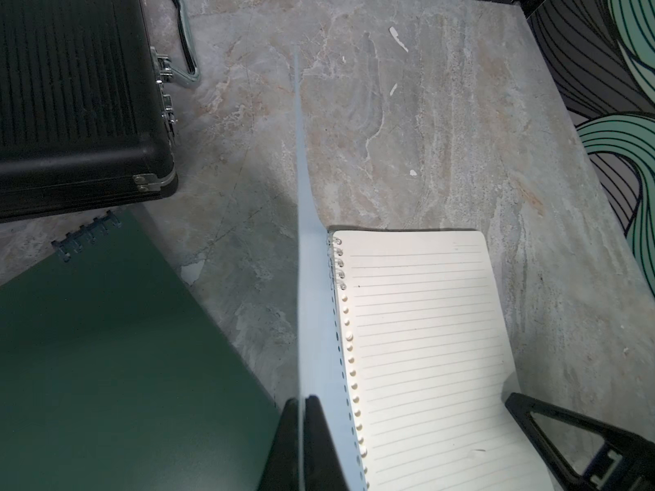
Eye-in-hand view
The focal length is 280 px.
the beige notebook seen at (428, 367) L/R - Right
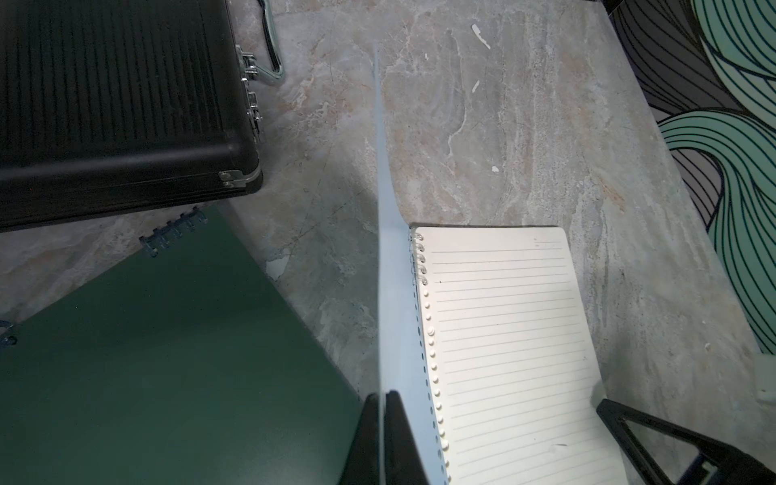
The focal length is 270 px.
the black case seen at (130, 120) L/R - Left
